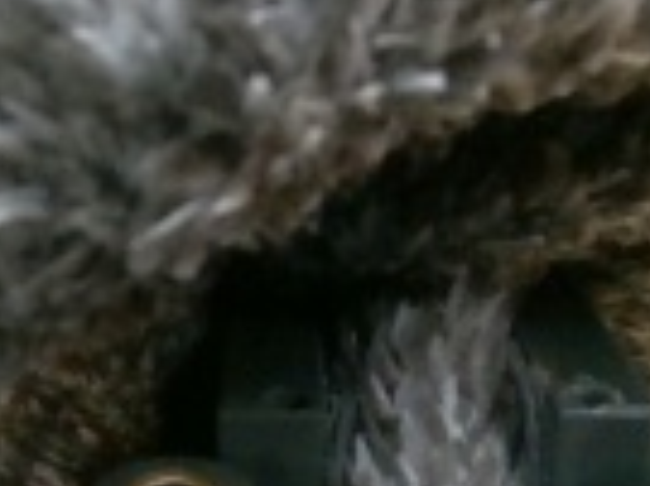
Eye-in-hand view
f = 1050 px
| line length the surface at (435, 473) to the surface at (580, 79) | 3 cm |
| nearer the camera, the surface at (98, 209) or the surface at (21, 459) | the surface at (98, 209) |
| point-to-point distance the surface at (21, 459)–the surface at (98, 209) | 4 cm |
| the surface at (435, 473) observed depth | 8 cm |
